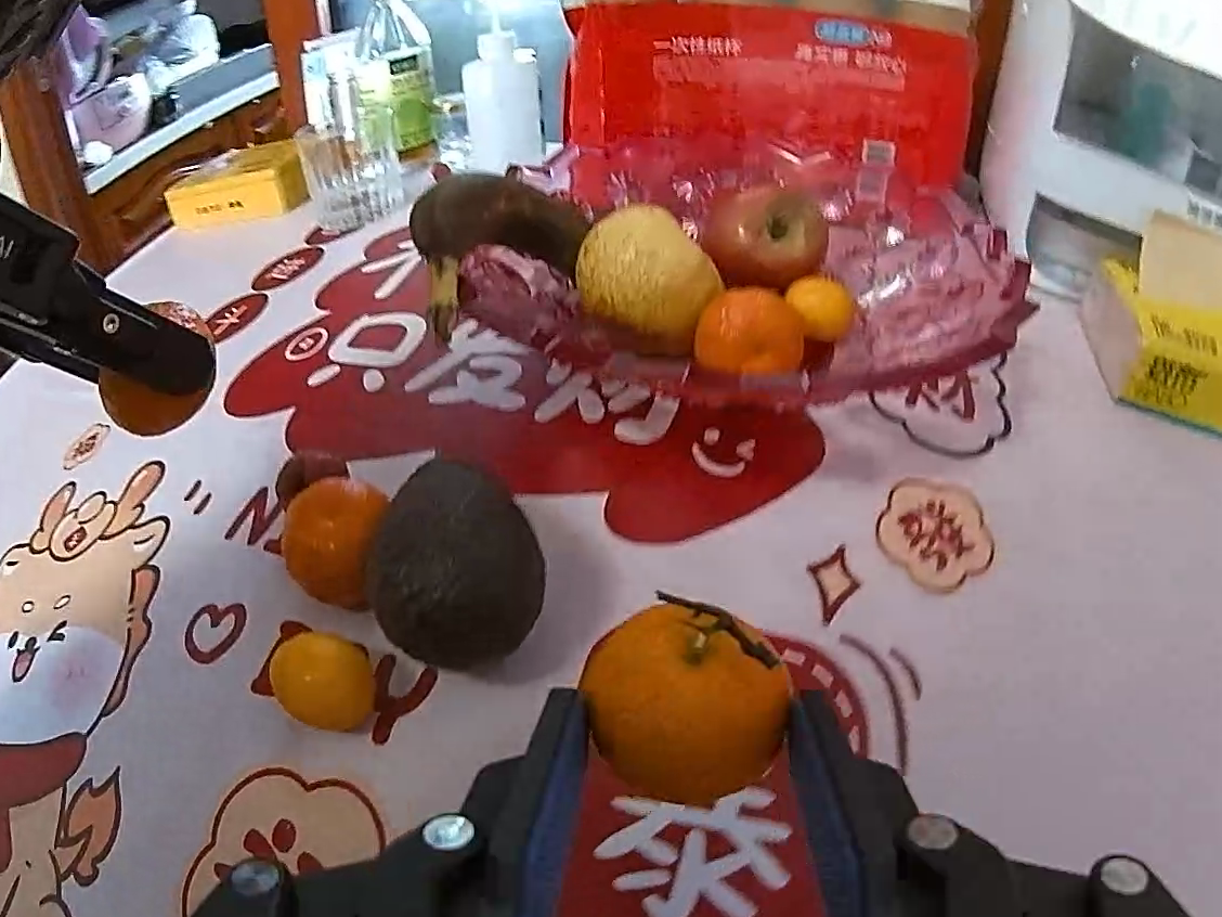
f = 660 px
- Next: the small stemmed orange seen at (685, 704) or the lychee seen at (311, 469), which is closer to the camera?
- The small stemmed orange is the nearer one.
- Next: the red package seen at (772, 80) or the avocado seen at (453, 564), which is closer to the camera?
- The avocado is the nearer one.
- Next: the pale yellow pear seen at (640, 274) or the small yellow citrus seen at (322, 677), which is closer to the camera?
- The small yellow citrus is the nearer one.
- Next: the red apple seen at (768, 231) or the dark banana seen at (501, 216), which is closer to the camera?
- The dark banana is the nearer one.
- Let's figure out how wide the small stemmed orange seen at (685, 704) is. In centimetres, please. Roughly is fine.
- 4 cm wide.
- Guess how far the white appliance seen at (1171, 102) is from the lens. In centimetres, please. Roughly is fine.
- Depth: 26 cm.
